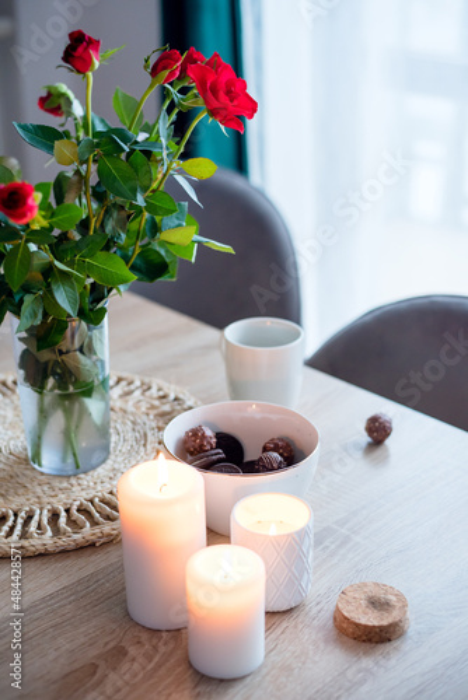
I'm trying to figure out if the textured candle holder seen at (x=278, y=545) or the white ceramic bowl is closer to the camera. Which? Should be the textured candle holder.
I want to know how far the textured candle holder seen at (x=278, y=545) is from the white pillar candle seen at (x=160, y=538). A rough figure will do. I'd say 0.1 m.
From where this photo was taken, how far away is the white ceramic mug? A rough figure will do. Around 1.3 m.
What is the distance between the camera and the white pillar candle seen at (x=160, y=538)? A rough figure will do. About 1.0 m.
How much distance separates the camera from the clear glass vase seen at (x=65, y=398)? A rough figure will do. Its depth is about 1.2 m.
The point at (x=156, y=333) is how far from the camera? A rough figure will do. Depth: 1.6 m.
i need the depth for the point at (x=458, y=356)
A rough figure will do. I'd say 1.5 m.
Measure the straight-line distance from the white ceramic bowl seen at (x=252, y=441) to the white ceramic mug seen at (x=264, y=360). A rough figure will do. roughly 0.1 m
